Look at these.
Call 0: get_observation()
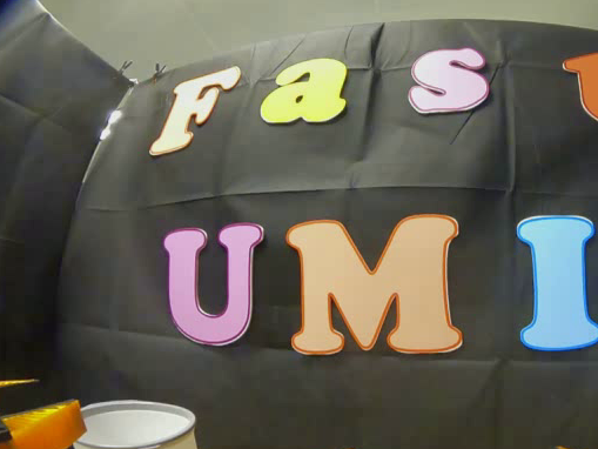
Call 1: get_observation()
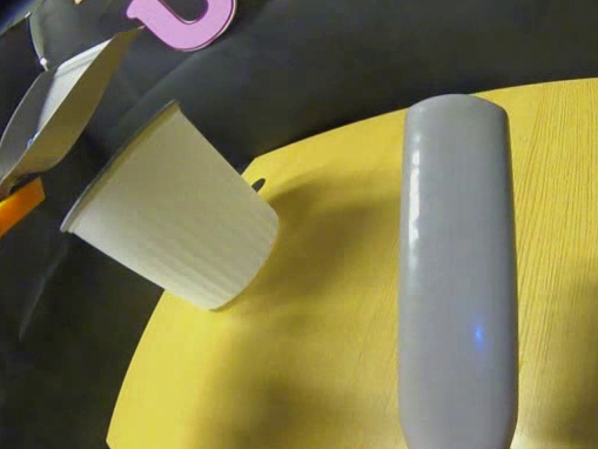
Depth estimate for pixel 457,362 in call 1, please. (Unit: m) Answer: about 0.082 meters
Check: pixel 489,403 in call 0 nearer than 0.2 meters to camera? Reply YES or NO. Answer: NO
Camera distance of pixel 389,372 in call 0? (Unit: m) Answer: about 0.627 meters
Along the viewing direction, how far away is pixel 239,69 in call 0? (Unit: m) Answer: about 1.120 meters
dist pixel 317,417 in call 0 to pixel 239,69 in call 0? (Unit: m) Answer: about 1.088 meters
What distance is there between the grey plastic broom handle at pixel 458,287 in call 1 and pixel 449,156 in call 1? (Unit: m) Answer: about 0.042 meters
